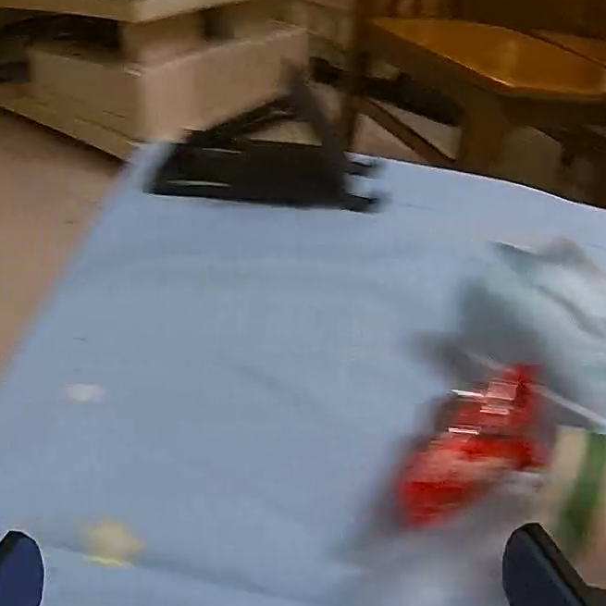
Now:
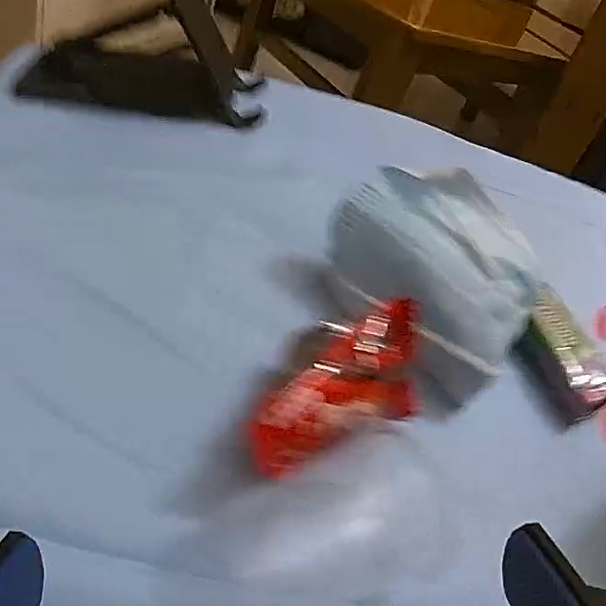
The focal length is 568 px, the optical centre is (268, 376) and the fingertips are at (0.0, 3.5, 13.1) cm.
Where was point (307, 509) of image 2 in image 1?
[449, 552]
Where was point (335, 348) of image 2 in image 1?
[467, 412]
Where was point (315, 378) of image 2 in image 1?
[451, 440]
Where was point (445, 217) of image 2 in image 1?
[554, 287]
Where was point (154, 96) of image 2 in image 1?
[280, 186]
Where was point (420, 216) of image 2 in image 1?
[532, 289]
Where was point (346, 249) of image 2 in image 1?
[473, 324]
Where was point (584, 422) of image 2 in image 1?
out of view
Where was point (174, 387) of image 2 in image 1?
[325, 452]
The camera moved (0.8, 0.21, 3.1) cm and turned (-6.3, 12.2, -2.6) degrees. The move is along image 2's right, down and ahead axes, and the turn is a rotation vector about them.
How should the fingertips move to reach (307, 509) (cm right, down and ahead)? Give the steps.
In image 1: (449, 552)
Lens distortion: too large to triangulate
Estimated depth ≈ 17.8 cm
Right of the camera = (x − centre x) × depth / focal length = (307 − 268) × 17.8 / 568 = 1.2 cm
Down from the camera = (y − centre y) × depth / focal length = (509 − 376) × 17.8 / 568 = 4.2 cm
From the fingertips = (right, down, depth) − fingertips = (1.2, 4.2, 17.8) − (0.0, 3.5, 13.1) = (1.2, 0.7, 4.7) cm
Between the fingers? no
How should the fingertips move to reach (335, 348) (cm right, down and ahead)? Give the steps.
In image 1: (467, 412)
Lens distortion: small
With the camera's turn undone = (467, 412) rotated by (6.3, -12.2, 2.6) degrees = (338, 355)
Disparity in y = 355 − 348 = 7 px, too small to triangulate
Estimated depth ≈ 17.1 cm
Right of the camera = (x − centre x) × depth / focal length = (335 − 268) × 17.1 / 568 = 2.0 cm
Down from the camera = (y − centre y) × depth / focal length = (348 − 376) × 17.1 / 568 = -0.8 cm
From the fingertips = (right, down, depth) − fingertips = (2.0, -0.8, 17.1) − (0.0, 3.5, 13.1) = (2.0, -4.3, 4.0) cm
Between the fingers? no
